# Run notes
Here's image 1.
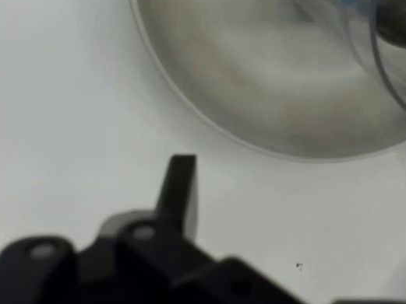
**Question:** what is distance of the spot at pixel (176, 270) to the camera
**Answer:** ~10.1 centimeters

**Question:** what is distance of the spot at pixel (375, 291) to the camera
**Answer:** ~42.0 centimeters

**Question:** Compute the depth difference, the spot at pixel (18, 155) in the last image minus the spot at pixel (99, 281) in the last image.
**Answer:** ~22.4 centimeters

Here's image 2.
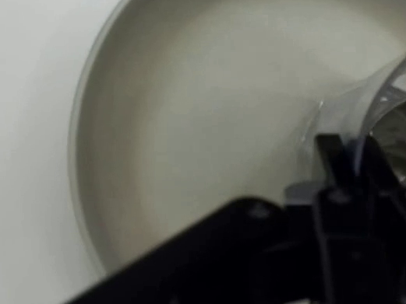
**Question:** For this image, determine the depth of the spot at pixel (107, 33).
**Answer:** ~24.6 centimeters

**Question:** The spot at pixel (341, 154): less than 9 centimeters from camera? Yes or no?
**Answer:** No

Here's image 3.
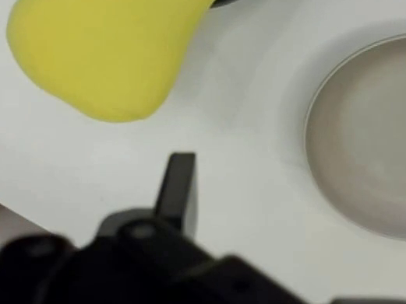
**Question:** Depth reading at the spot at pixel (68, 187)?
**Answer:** ~73.5 centimeters

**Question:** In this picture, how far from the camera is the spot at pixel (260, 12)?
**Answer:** ~54.8 centimeters

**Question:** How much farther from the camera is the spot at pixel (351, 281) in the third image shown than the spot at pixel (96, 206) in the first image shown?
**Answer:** 33.8 centimeters

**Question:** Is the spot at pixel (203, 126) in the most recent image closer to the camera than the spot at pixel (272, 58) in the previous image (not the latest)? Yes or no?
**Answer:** No

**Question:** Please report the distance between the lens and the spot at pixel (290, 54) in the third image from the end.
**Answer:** ~32.3 centimeters

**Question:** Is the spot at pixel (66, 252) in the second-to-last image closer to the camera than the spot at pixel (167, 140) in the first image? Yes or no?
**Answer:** Yes

